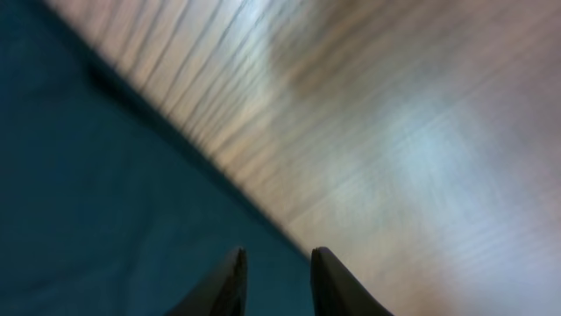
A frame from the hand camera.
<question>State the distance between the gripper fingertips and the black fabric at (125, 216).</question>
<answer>approx 170 millimeters</answer>
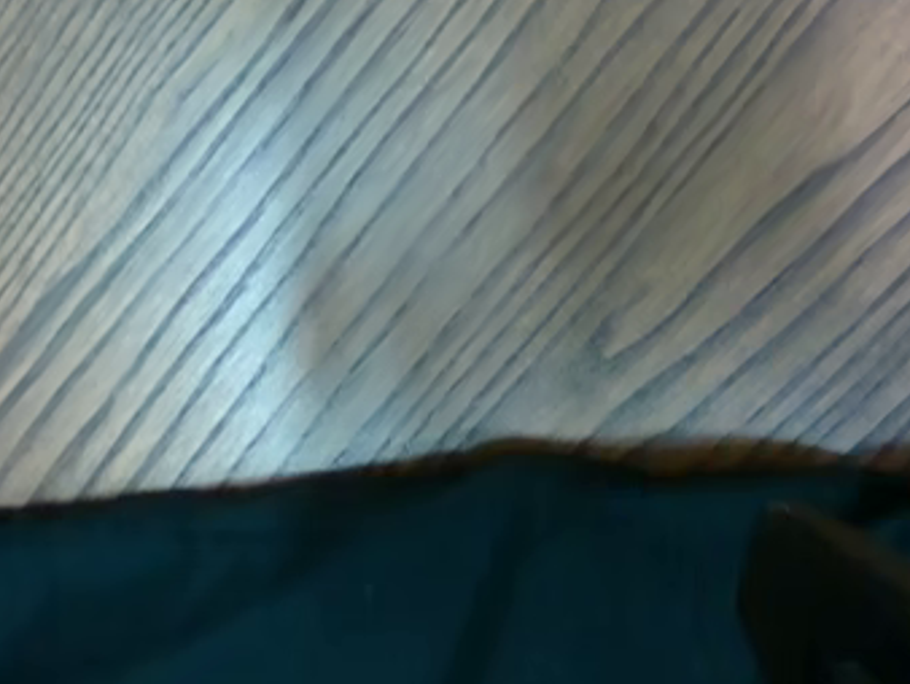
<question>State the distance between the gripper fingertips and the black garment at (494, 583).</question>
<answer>approx 152 millimeters</answer>
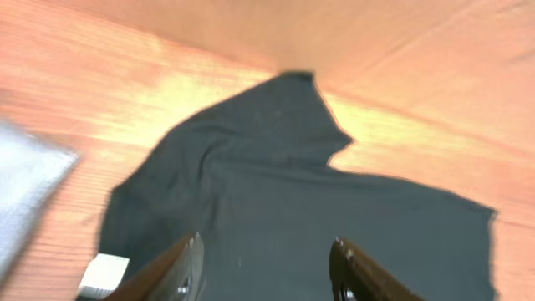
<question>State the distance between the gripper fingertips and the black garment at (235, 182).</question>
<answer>approx 267 millimeters</answer>
